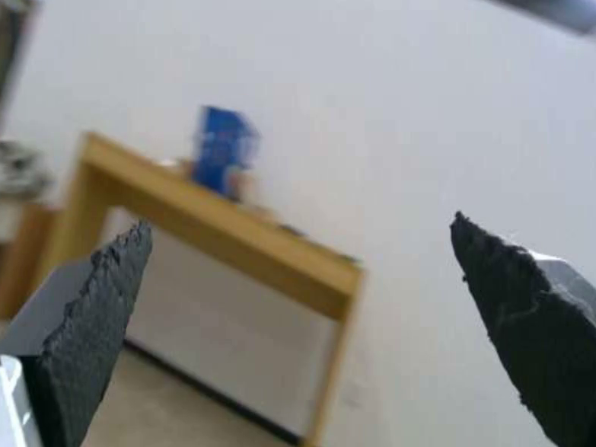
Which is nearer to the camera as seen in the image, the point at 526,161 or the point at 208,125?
the point at 208,125

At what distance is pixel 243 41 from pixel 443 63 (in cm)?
85.7

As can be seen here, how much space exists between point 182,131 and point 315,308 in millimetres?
828

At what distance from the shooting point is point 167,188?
1289 mm

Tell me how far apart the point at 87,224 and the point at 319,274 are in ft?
3.018

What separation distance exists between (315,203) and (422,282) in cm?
51.2

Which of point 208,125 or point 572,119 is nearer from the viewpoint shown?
point 208,125

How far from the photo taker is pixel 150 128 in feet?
5.335

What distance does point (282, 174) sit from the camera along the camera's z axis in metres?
1.621

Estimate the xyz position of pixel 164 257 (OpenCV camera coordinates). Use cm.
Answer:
(-58.4, 11.2, 157.4)

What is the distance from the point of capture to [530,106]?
159.7cm

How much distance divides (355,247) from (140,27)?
3.973 feet

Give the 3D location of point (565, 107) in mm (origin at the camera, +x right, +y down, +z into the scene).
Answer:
(1085, -353, 1589)

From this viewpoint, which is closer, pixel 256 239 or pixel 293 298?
pixel 256 239

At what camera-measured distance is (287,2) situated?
5.369ft

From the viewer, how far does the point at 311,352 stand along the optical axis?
162.9 cm

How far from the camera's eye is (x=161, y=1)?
5.415 feet

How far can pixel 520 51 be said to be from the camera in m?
1.604

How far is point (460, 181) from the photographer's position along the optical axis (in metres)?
1.603

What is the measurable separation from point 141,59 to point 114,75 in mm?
136

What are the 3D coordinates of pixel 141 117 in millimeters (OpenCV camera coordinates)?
(-705, -356, 1625)
